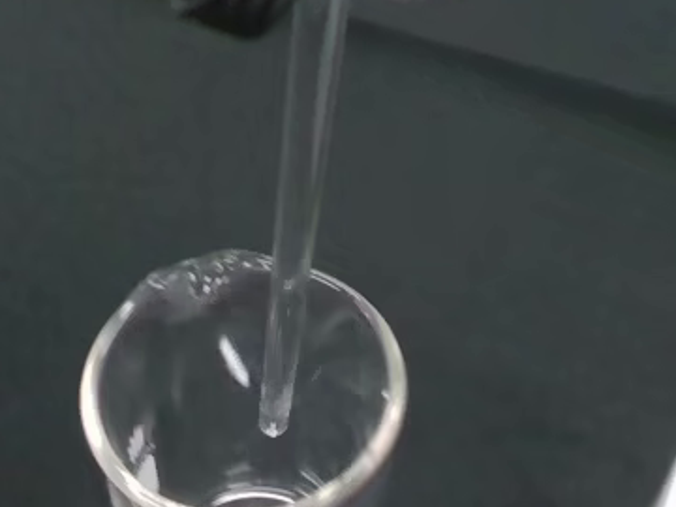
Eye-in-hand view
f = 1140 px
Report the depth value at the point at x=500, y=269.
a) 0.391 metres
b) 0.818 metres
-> a)
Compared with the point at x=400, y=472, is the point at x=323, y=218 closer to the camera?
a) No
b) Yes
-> a)
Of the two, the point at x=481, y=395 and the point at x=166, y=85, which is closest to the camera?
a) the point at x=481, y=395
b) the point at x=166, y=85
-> a)
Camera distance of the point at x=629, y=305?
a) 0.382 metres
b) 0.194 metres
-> a)
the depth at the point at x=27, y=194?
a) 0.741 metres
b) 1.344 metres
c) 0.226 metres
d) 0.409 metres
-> d)
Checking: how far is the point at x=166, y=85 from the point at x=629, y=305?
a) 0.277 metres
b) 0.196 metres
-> b)
